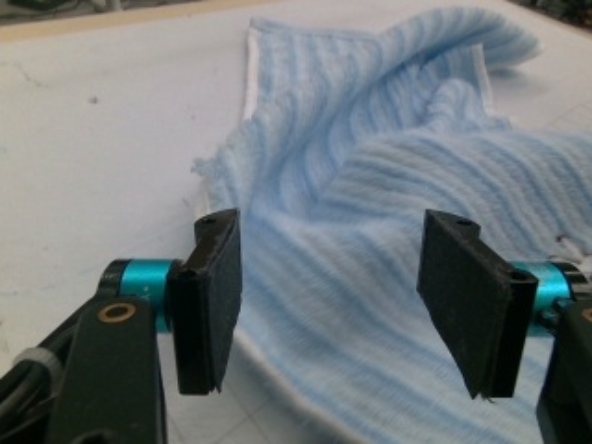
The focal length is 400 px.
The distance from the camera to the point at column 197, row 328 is 7.3 cm.
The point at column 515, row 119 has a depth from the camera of 29.6 cm.
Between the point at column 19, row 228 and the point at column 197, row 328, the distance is 13.3 cm.
